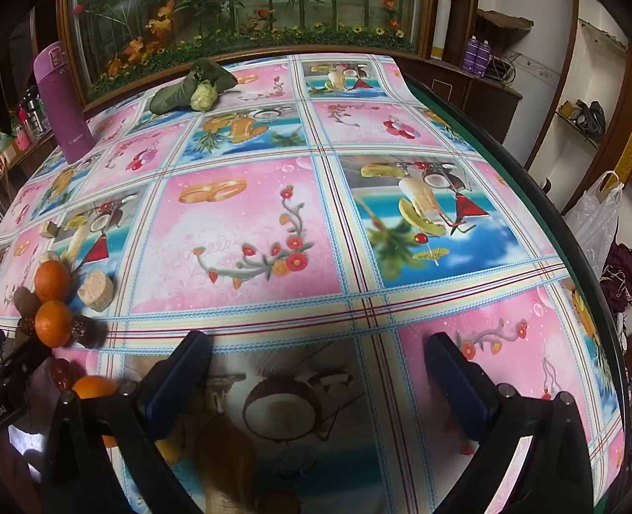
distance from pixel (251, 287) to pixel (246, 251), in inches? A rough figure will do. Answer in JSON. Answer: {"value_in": 1}
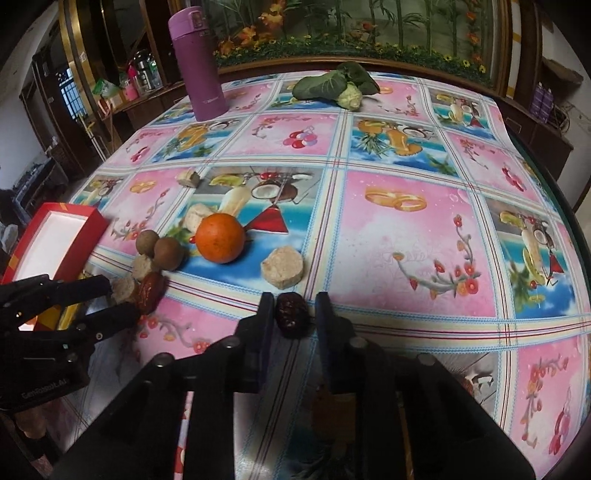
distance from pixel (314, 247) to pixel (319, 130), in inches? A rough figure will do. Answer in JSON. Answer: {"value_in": 7}
